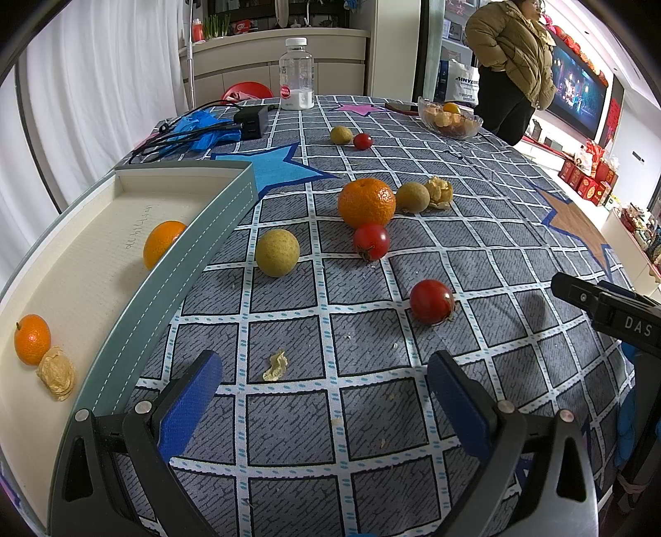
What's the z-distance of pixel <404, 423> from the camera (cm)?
9.9
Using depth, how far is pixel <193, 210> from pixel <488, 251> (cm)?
24.9
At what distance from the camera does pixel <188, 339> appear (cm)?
12.0
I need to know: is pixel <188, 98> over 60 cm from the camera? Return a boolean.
true
